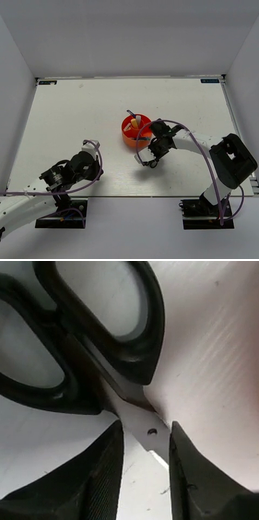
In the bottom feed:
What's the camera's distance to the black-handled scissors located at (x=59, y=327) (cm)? About 11.7 centimeters from the camera.
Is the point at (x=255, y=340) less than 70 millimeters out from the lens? No.
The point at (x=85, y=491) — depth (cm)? Depth: 8.2 centimeters.
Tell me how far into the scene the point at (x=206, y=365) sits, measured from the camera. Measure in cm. Maybe 14.3 centimeters.
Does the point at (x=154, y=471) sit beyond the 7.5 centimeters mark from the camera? Yes.
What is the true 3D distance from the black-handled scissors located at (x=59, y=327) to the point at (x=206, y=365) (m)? 0.060 meters
